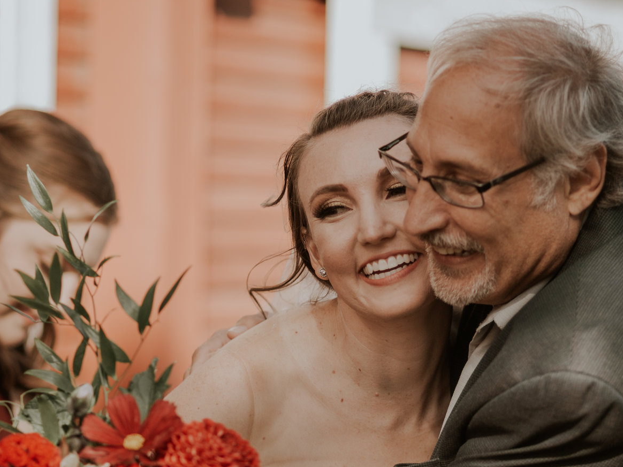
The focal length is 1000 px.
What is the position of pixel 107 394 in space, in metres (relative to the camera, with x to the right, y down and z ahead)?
(-0.36, 0.29, 1.79)

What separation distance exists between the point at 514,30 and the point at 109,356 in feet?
2.97

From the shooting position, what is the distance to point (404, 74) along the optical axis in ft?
19.7

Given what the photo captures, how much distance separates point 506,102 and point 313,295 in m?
0.96

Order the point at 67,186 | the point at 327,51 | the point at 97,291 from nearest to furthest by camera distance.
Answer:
1. the point at 67,186
2. the point at 97,291
3. the point at 327,51

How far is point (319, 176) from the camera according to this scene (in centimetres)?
219

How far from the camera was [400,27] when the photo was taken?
5.81 metres

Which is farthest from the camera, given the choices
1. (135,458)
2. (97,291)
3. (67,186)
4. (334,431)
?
(97,291)

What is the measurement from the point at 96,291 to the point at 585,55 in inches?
114

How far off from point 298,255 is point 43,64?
2.22 meters

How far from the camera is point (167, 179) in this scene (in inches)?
179

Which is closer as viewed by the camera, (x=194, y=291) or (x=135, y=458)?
(x=135, y=458)

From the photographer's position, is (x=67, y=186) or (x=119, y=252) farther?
(x=119, y=252)

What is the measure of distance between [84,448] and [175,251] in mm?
3049

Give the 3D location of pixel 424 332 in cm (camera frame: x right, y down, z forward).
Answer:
(25, 22, 221)

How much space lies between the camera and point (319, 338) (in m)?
2.28

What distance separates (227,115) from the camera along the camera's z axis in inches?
216

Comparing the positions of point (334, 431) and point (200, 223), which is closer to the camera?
point (334, 431)

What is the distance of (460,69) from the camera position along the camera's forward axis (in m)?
1.76

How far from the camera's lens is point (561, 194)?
69.2 inches

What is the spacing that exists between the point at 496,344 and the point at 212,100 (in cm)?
382

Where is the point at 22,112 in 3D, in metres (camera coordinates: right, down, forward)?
(-0.79, -0.33, 2.80)

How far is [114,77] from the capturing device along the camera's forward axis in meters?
4.53
